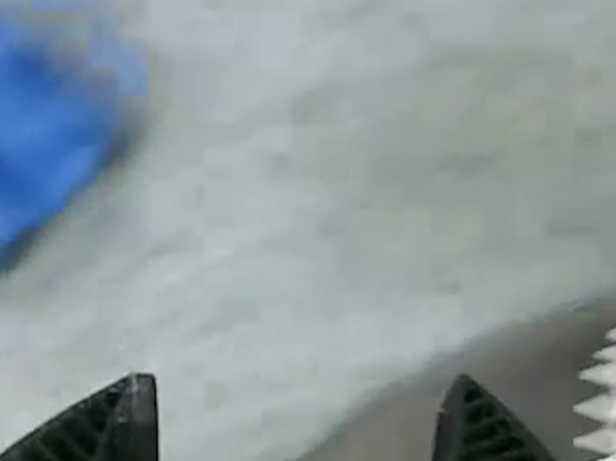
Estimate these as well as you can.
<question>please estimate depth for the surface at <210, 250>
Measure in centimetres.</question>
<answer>roughly 20.1 cm</answer>
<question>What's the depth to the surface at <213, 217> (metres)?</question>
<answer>roughly 0.200 m</answer>
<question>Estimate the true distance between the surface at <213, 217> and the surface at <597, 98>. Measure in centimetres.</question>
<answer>roughly 9.6 cm</answer>
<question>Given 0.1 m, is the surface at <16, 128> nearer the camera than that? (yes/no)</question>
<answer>no</answer>
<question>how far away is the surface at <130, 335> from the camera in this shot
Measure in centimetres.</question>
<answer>roughly 20.1 cm</answer>
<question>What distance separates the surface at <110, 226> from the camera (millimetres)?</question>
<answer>roughly 197 mm</answer>
